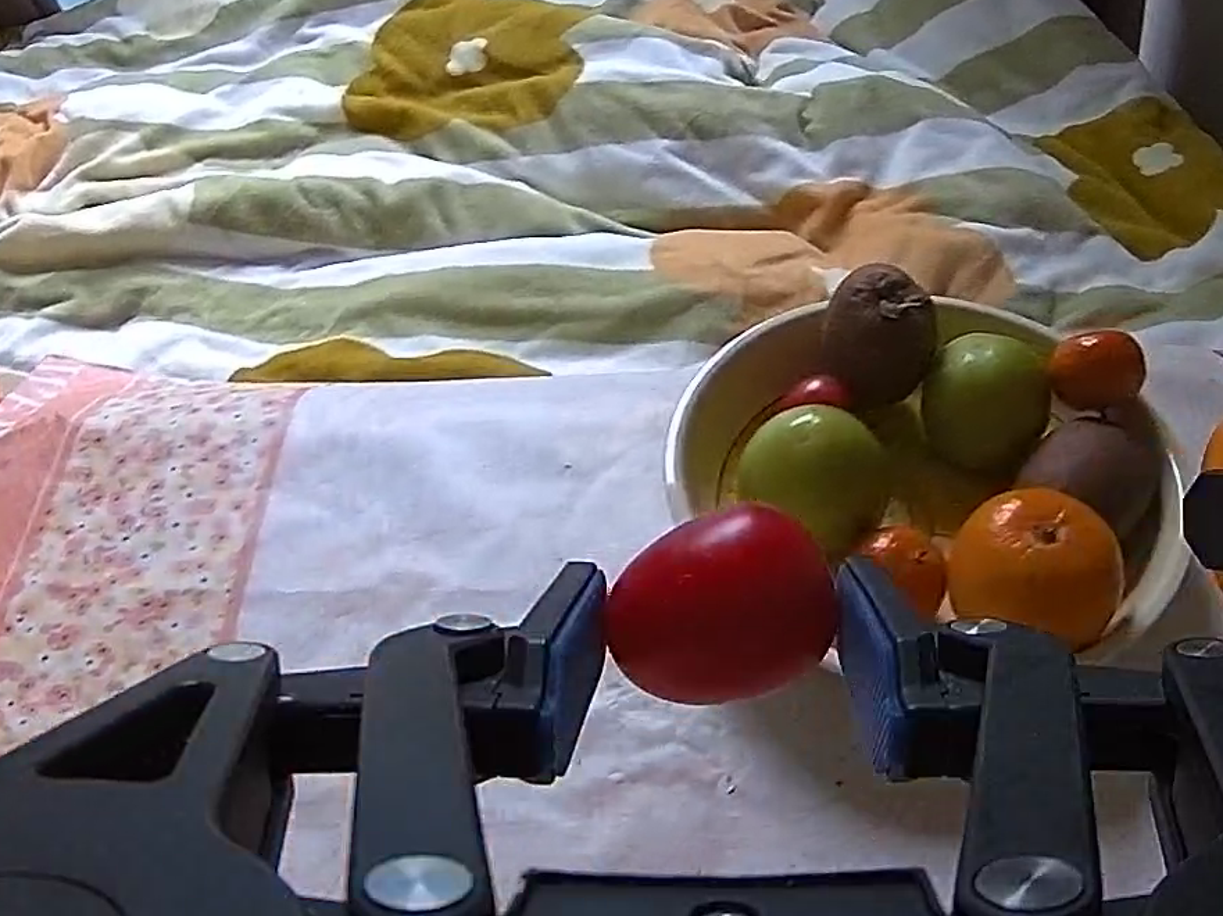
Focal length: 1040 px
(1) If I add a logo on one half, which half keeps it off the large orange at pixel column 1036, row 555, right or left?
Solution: left
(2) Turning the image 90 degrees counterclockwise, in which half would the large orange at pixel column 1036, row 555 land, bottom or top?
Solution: top
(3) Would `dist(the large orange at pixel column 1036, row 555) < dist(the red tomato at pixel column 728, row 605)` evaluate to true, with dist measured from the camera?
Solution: no
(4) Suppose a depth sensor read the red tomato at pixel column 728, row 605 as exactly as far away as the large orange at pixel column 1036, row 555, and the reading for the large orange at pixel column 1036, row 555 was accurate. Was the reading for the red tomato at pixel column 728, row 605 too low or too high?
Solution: too high
